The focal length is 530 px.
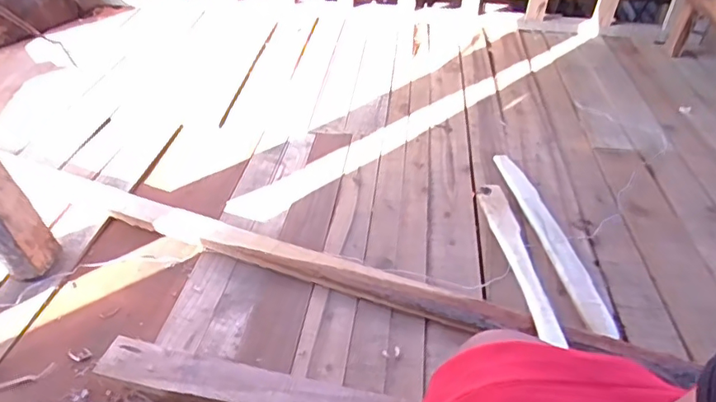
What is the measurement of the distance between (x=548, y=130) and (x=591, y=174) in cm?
18.6

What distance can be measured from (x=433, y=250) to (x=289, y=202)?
0.297m

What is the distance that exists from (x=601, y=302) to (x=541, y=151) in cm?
43.7

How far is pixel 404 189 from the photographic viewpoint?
3.317 ft

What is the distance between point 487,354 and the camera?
0.515 meters

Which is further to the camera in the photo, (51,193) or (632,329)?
(51,193)

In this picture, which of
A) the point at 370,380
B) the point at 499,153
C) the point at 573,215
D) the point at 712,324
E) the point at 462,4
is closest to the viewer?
the point at 370,380

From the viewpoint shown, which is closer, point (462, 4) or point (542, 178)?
point (542, 178)

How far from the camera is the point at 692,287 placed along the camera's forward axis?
2.711ft

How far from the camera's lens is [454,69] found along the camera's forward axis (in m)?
1.498

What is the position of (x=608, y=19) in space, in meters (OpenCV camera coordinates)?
(0.786, -0.571, 1.677)

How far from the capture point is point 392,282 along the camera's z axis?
79.4cm

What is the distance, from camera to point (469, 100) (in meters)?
1.342

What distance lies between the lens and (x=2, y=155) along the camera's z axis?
1096mm

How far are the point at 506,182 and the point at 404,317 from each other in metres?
0.418

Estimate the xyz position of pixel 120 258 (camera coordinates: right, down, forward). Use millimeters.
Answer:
(-396, 95, 889)

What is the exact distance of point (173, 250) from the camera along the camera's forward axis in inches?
35.56

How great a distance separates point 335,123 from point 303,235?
1.307 feet

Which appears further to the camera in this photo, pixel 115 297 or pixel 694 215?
pixel 694 215

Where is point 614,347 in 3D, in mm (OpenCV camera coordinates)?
(335, 191, 697)

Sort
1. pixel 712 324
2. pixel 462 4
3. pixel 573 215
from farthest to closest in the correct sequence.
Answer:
pixel 462 4, pixel 573 215, pixel 712 324

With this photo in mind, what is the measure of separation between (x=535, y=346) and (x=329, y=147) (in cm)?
74.3

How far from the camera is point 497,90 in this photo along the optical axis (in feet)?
4.613
